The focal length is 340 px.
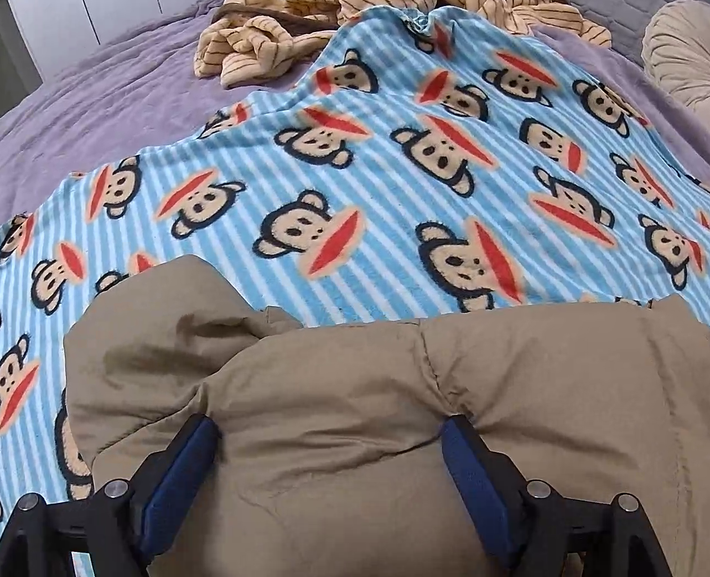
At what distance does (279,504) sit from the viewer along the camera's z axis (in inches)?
3.75

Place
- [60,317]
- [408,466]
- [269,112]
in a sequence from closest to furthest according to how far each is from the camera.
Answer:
[408,466] < [60,317] < [269,112]

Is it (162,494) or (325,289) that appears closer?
(162,494)

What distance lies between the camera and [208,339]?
130 mm

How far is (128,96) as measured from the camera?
43.6cm

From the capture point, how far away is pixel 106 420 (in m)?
0.107

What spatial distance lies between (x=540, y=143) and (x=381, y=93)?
0.565 ft

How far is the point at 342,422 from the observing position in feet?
0.355

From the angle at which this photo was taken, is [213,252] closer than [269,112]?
Yes

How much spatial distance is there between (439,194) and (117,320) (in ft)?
0.756

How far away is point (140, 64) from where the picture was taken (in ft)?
1.726

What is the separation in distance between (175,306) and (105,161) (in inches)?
13.89

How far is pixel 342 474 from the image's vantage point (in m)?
0.102

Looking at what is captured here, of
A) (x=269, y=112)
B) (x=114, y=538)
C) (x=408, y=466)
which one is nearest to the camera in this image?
(x=114, y=538)

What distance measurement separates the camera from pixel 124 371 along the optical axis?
0.380ft

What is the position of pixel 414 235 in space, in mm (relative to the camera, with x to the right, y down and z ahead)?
(42, -38, 237)

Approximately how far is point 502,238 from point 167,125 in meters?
0.409

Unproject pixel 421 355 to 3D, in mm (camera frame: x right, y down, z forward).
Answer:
(25, 24, 121)

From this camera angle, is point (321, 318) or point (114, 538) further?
point (321, 318)

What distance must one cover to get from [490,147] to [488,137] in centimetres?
1.4

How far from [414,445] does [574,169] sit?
0.308m

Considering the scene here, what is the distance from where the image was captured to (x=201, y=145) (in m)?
0.296

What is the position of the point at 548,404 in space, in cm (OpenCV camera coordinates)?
(7.3, 4.1, 10.8)
